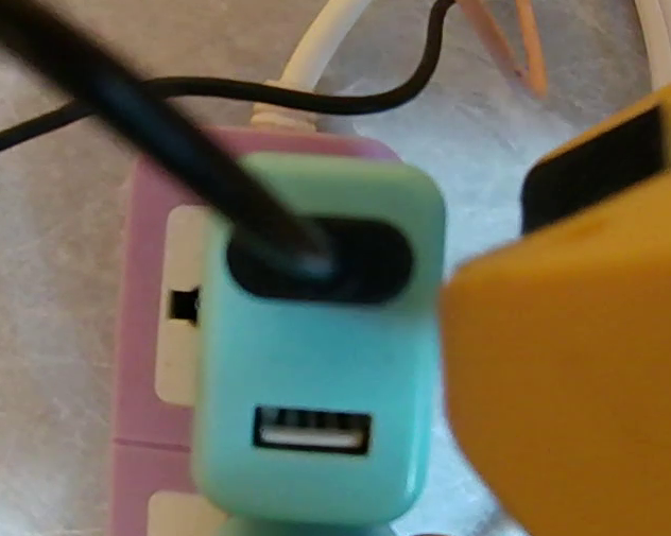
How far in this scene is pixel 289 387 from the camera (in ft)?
0.229

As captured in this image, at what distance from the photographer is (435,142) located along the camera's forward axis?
152 millimetres

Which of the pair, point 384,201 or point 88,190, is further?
point 88,190

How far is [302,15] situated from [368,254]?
0.328 feet

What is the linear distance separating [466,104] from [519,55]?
0.70 inches

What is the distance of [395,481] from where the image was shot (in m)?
0.072

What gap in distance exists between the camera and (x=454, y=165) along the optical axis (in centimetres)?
15.2

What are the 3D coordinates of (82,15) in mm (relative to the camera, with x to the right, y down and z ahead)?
(-58, -57, 149)

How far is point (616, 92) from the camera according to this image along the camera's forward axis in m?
0.154

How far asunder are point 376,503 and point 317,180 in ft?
0.111

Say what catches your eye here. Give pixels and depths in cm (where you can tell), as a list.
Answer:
- purple power strip [154, 193]
- black cable [258, 224]
- mint-green plug [320, 381]: 7.0 cm

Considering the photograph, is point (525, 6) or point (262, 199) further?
point (525, 6)

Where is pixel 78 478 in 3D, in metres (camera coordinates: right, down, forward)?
(-0.056, 0.048, 0.147)

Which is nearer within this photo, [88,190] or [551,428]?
[551,428]

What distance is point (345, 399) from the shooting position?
0.070 m

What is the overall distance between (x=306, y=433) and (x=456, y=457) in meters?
0.088

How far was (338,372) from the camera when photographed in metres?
0.070

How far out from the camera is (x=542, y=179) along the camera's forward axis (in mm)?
92
